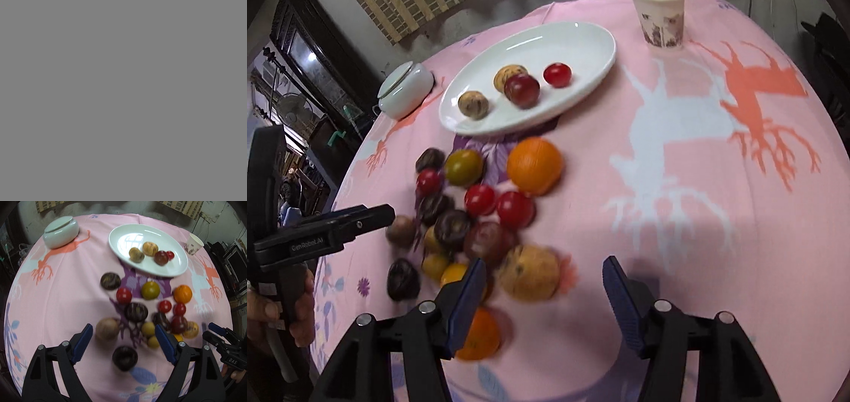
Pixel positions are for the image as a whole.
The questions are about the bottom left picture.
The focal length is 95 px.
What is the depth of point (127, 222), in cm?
31.1
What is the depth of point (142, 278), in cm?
21.7
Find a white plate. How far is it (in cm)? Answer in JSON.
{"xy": [177, 269], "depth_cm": 23.7}
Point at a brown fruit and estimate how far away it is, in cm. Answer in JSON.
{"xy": [107, 331], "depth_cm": 14.5}
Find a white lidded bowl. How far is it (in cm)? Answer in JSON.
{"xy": [61, 234], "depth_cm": 19.3}
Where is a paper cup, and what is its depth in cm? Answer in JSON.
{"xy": [193, 244], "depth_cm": 23.7}
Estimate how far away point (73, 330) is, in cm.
16.1
